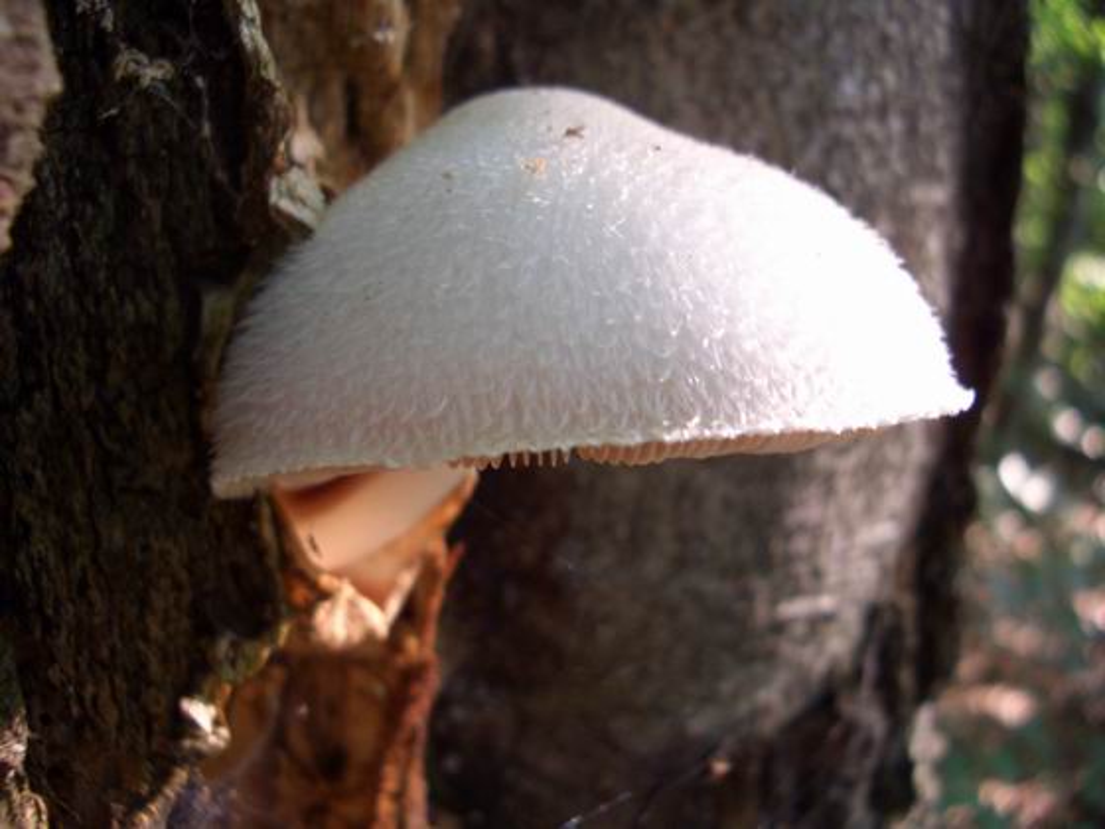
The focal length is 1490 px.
Relative to the camera, the mushroom cap sits at a depth of 9.1 in.
The estimated depth of pixel x=693, y=322 from the camera is 9.2 in.
Looking through the camera, pixel x=590, y=255 is about 9.4 in away.
